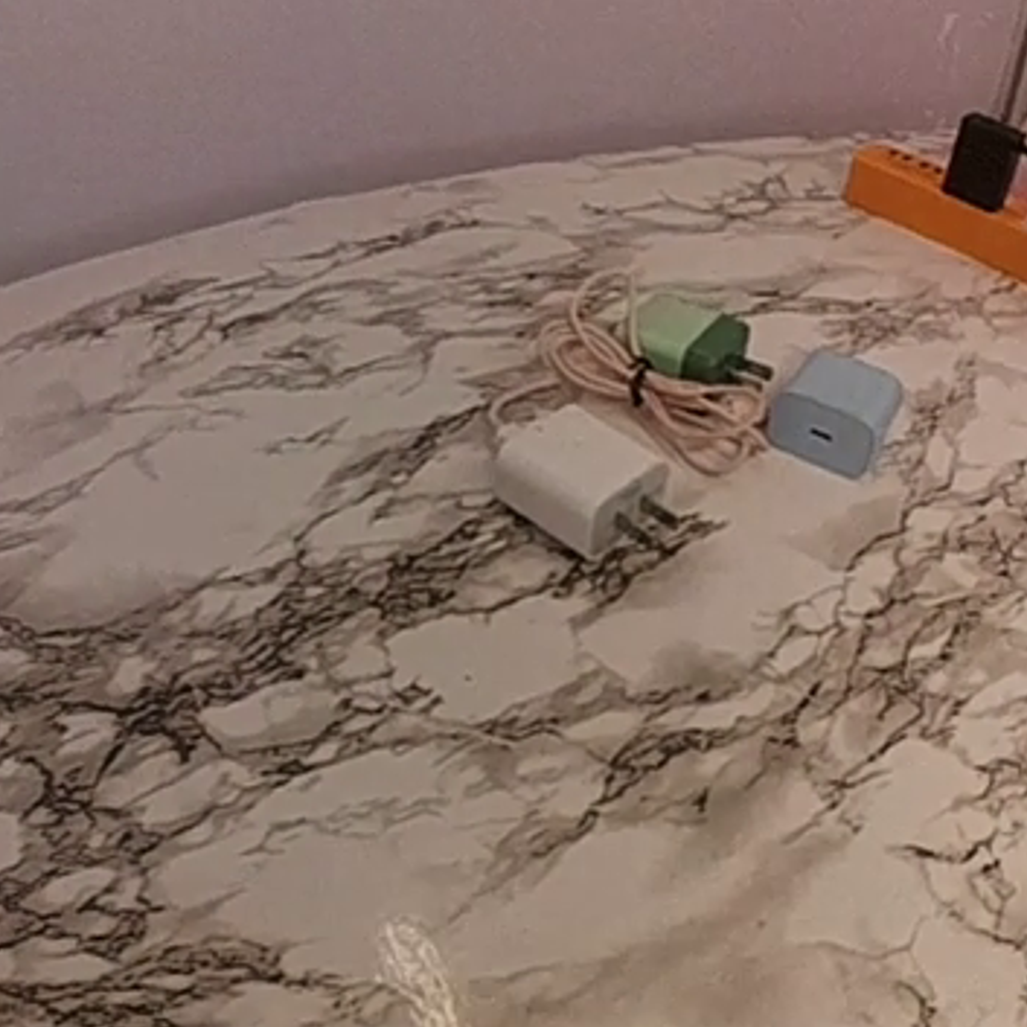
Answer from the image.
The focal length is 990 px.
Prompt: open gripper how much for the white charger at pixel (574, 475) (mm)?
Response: I'd estimate 49 mm.

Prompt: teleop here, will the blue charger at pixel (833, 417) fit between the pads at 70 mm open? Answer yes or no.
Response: Yes.

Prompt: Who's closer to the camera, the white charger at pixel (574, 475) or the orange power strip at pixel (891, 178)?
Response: Closer: the white charger

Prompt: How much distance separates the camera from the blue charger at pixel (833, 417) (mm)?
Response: 350 mm or so.

